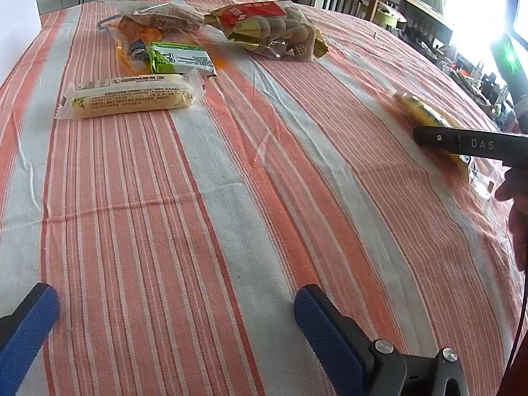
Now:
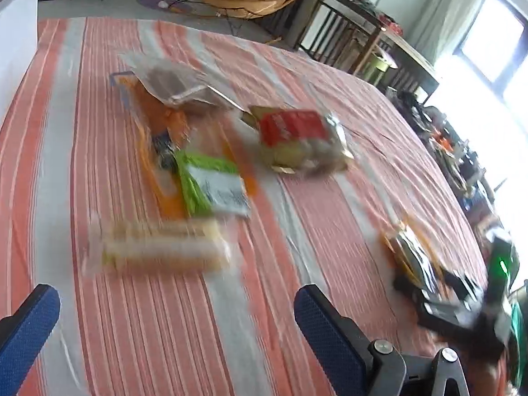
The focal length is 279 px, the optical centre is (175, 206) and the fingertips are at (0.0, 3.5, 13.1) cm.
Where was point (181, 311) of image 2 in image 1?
[144, 136]
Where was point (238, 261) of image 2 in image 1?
[204, 100]
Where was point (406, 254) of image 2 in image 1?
[421, 116]
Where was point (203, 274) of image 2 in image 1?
[169, 111]
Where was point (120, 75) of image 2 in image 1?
[106, 22]
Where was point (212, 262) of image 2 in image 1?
[175, 98]
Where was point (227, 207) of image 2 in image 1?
[189, 64]
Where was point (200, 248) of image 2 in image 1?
[158, 84]
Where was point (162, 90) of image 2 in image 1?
[132, 12]
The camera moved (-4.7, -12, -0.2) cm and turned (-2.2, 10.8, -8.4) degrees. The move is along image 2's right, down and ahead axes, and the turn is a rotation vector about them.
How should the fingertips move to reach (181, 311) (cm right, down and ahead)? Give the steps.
In image 1: (144, 136)
Lens distortion: small
Corrected for the turn = (144, 136) rotated by (2.2, -10.8, 8.4) degrees = (101, 114)
Parallax in y = 114 - 311 = -197 px
Pixels from centre = 114 - 206 = -92 px
Depth = (focal length × move down - pixels from centre × move ahead) / parallax = (279 × (-12) - (-92) × (-0.2)) / (-197) = (-3348 - 18.4) / (-197) = -3366.4 / (-197) = 17.1 cm
Right of the camera ≈ 0.4 cm
Down from the camera ≈ 6.8 cm
Offset = (right, down, depth) - fingertips = (0.4, 6.8, 17.1) - (0.0, 3.5, 13.1) = (0.4, 3.3, 4.0) cm
Between the fingers? no
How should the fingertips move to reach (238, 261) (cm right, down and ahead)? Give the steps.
In image 1: (204, 100)
Lens distortion: small
Corrected for the turn = (204, 100) rotated by (2.2, -10.8, 8.4) degrees = (168, 90)
Parallax in y = 90 - 261 = -171 px
Pixels from centre = 90 - 206 = -116 px
Depth = (focal length × move down - pixels from centre × move ahead) / parallax = (279 × (-12) - (-116) × (-0.2)) / (-171) = (-3348 - 23.2) / (-171) = -3371.2 / (-171) = 19.7 cm
Right of the camera ≈ 4.6 cm
Down from the camera ≈ 4.0 cm
Offset = (right, down, depth) - fingertips = (4.6, 4.0, 19.7) - (0.0, 3.5, 13.1) = (4.6, 0.5, 6.6) cm
Between the fingers? no
